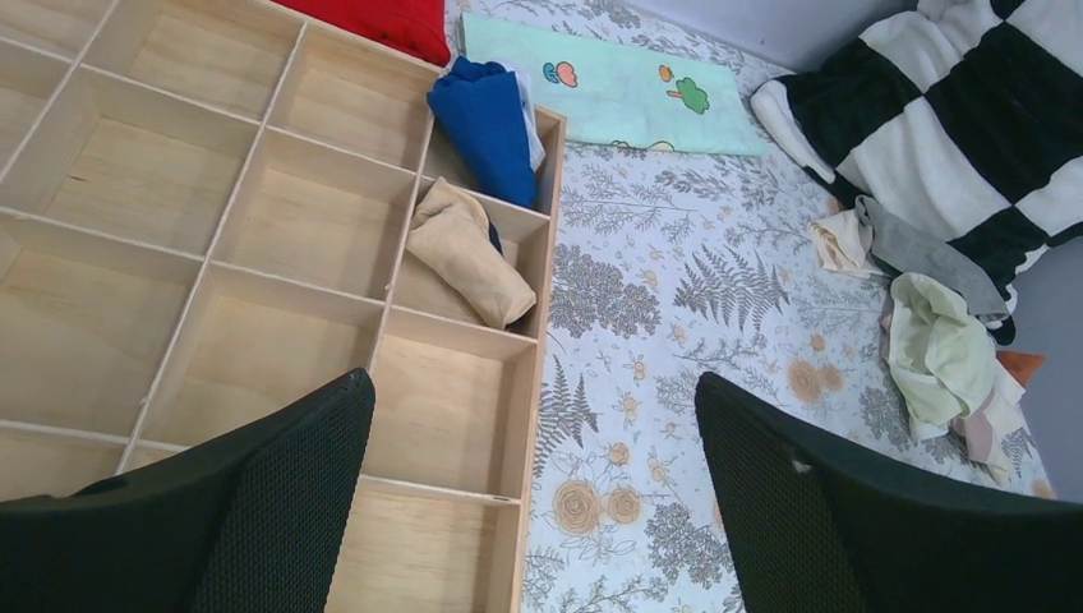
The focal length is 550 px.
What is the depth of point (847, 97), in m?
0.68
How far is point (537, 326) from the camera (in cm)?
40.3
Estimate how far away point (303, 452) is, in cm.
10.5
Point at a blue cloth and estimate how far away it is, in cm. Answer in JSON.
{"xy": [475, 105], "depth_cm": 41.2}
